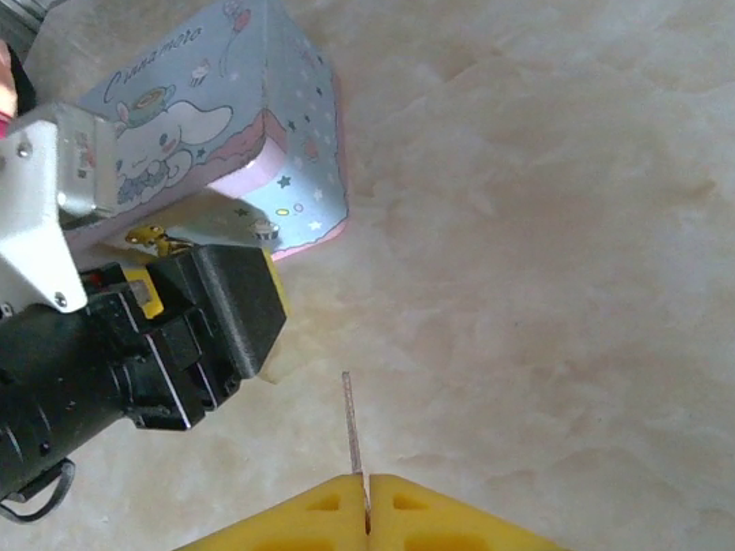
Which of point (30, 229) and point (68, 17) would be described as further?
point (68, 17)

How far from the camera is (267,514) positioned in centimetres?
7.4

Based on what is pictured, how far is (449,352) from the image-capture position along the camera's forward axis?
0.23 metres

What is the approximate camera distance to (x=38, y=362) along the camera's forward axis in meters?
0.18

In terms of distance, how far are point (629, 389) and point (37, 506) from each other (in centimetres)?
35.5

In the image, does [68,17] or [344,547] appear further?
[68,17]

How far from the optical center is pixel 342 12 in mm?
365

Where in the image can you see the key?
(352, 427)

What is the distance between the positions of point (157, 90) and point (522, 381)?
0.23 m

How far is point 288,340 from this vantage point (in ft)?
0.92

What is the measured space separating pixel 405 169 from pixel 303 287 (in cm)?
8.3

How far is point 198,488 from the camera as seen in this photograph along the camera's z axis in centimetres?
27.3

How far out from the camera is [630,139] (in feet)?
0.75

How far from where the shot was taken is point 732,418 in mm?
172

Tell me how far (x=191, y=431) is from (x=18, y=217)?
150 mm

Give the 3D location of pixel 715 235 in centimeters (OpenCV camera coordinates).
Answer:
(12.8, -1.5, 19.7)

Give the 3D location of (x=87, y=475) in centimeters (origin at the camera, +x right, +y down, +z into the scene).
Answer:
(-17.2, 12.3, 31.9)

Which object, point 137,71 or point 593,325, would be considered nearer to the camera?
point 593,325
